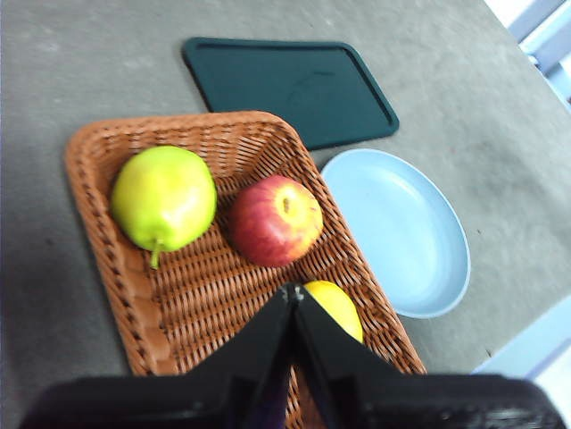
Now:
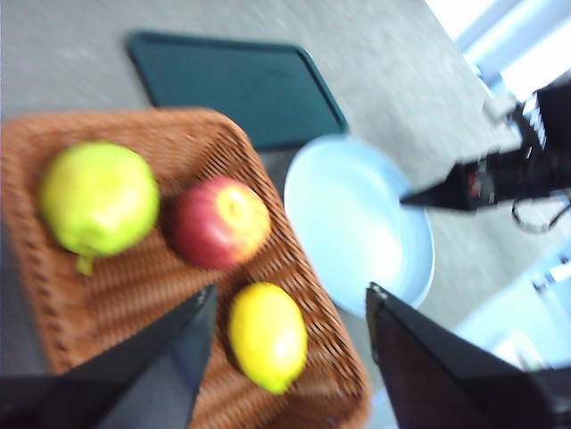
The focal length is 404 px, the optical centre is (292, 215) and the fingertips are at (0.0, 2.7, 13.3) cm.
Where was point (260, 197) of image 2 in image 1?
[312, 195]
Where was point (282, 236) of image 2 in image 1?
[335, 232]
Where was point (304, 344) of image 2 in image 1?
[362, 340]
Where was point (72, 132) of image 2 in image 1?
[136, 135]
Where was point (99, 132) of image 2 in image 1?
[160, 135]
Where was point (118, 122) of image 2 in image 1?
[178, 126]
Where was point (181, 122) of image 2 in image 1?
[236, 124]
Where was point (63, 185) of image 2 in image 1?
[134, 186]
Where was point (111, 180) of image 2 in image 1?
[176, 181]
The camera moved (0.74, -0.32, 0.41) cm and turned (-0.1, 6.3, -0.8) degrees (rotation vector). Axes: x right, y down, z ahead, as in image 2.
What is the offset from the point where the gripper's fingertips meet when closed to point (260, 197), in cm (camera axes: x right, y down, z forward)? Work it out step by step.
In image 1: (312, 195)
Lens distortion: small
Without the rotation = (312, 195) rotated by (0.1, -6.3, 0.8) degrees = (268, 194)
Disparity in x = 268 - 260 = 8 px, too small to triangulate
Depth by eye ≈ 33.7 cm
Right of the camera = (x - centre x) × depth / focal length = (260 - 292) × 33.7 / 404 = -2.7 cm
Down from the camera = (y - centre y) × depth / focal length = (197 - 215) × 33.7 / 404 = -1.5 cm
From the fingertips = (right, down, depth) - fingertips = (-2.7, -1.5, 33.7) - (0.0, 2.7, 13.3) = (-2.7, -4.2, 20.4) cm
Between the fingers? no
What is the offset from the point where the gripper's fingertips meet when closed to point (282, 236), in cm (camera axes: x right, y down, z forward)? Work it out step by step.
In image 1: (335, 232)
Lens distortion: small
Without the rotation = (335, 232) rotated by (0.1, -6.3, 0.8) degrees = (290, 231)
Disparity in x = 290 - 282 = 8 px, too small to triangulate
Depth by eye ≈ 35.1 cm
Right of the camera = (x - centre x) × depth / focal length = (282 - 292) × 35.1 / 404 = -0.9 cm
Down from the camera = (y - centre y) × depth / focal length = (236 - 215) × 35.1 / 404 = 1.8 cm
From the fingertips = (right, down, depth) - fingertips = (-0.9, 1.8, 35.1) - (0.0, 2.7, 13.3) = (-0.9, -0.9, 21.8) cm
Between the fingers? no
